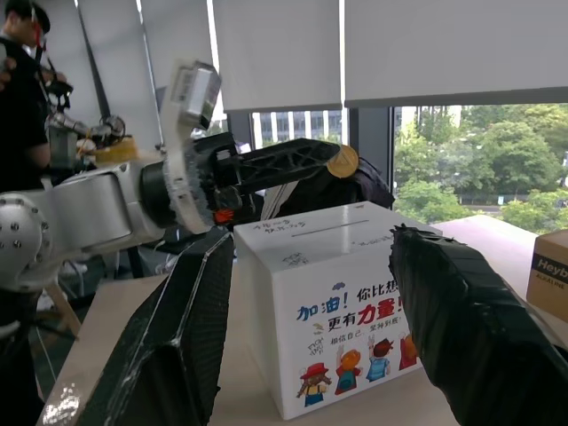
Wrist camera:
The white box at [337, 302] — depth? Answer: 29.1cm
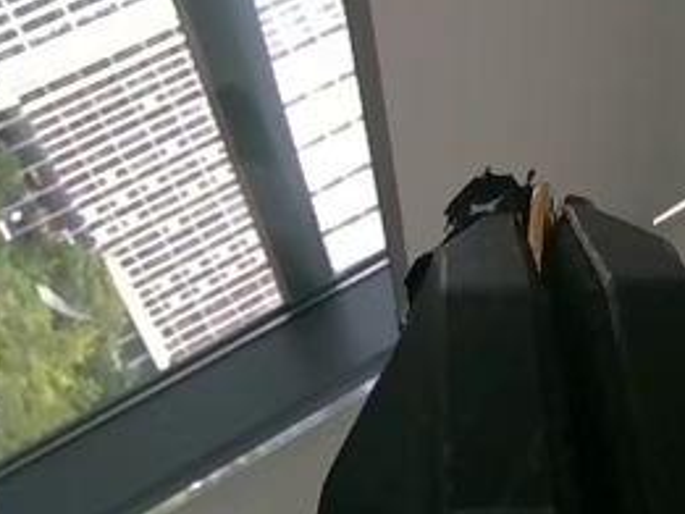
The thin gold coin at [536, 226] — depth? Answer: 9.7cm
